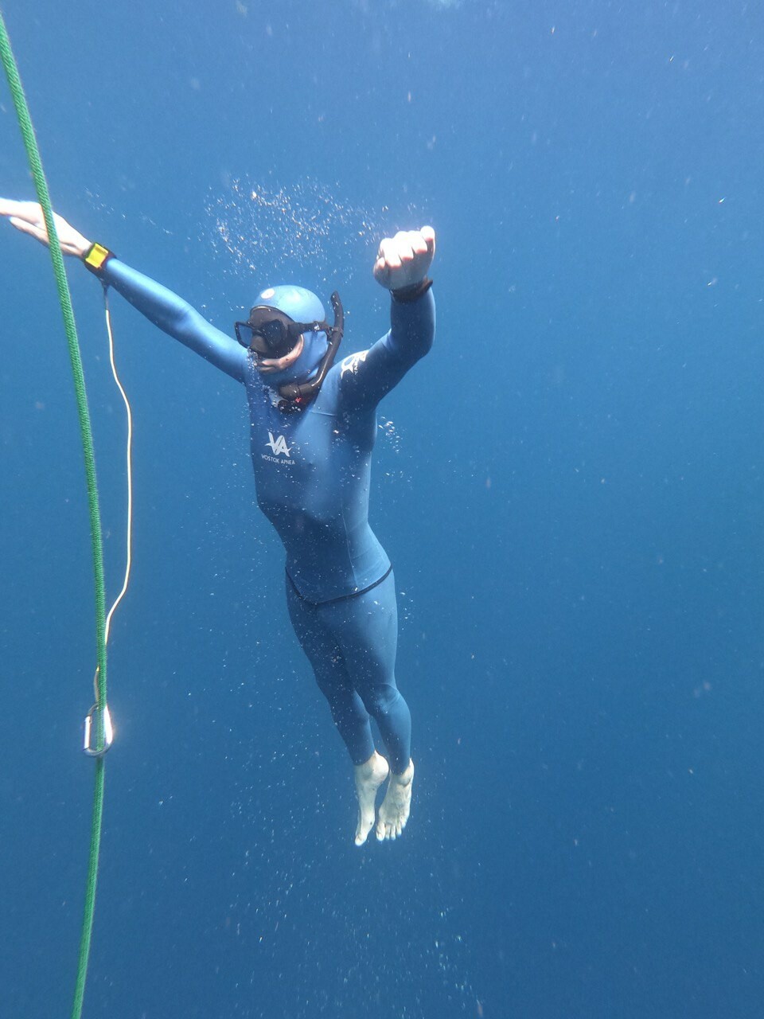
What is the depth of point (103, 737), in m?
1.582
